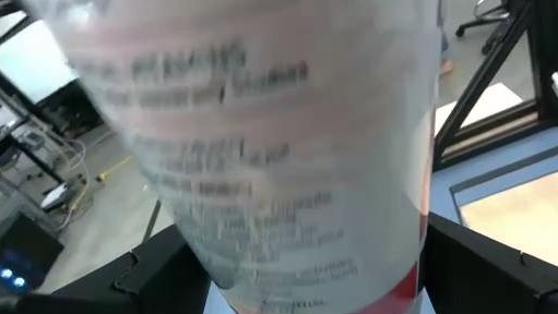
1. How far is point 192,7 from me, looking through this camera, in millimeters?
42 mm
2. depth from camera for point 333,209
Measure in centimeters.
6.0 cm
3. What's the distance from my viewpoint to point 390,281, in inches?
3.0 in
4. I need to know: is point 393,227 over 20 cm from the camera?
No
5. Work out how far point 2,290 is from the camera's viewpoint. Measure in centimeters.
264.3 cm
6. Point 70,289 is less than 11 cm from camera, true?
Yes
